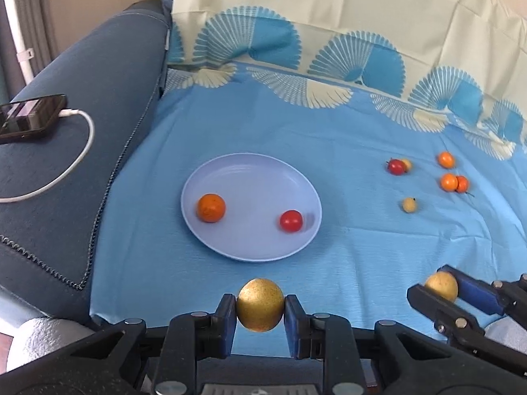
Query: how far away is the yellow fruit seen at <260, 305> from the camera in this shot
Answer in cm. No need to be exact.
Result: That's 13cm.
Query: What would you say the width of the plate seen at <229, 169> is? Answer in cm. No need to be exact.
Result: The plate seen at <229, 169>: about 19cm.
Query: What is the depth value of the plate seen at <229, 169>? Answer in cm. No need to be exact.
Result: It's roughly 45cm from the lens.
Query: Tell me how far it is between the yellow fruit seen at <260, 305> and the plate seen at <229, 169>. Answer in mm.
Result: The distance is about 343mm.
